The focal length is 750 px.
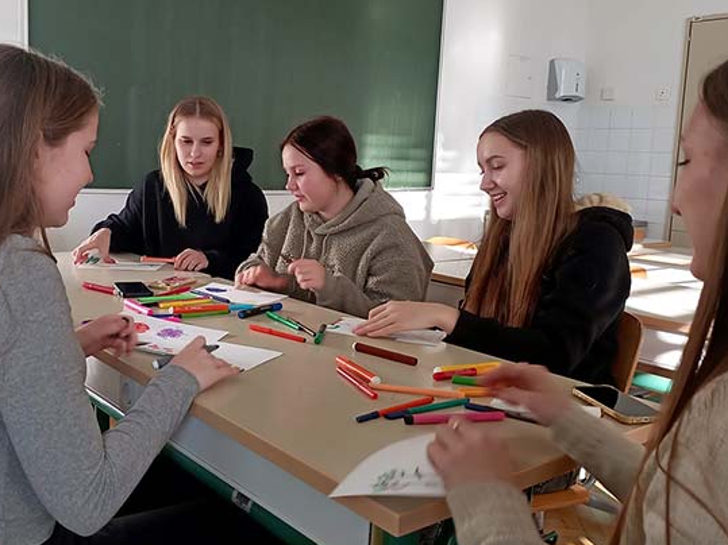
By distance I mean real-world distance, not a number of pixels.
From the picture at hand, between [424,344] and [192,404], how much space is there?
1.67ft

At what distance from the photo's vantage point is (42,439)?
87cm

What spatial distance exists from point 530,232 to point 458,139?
3475 mm

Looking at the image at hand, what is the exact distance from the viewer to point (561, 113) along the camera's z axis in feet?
18.3

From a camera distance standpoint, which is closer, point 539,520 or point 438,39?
point 539,520

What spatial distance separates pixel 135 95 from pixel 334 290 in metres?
2.22

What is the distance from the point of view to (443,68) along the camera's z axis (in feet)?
15.9

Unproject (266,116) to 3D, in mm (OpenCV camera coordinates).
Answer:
(-532, -853, 4069)

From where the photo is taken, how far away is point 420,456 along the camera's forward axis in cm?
87

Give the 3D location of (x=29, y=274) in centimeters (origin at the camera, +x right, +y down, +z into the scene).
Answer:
(-39, 0, 87)

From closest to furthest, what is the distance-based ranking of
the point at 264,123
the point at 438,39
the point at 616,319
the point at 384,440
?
the point at 384,440
the point at 616,319
the point at 264,123
the point at 438,39

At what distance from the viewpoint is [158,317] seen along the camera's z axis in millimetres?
1550

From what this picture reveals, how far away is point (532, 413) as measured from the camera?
1.04 m

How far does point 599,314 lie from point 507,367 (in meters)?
0.51

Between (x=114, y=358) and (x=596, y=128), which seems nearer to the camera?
(x=114, y=358)

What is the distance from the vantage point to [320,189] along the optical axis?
209 centimetres

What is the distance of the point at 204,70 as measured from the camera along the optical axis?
12.4 feet

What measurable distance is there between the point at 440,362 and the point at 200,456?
0.43m

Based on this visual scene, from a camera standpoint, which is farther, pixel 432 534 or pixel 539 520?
pixel 539 520

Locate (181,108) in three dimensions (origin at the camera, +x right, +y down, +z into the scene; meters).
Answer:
(-0.67, -0.60, 2.74)

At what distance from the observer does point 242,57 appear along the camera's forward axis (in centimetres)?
391

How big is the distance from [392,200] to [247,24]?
220 cm

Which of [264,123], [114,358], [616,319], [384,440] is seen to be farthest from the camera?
[264,123]
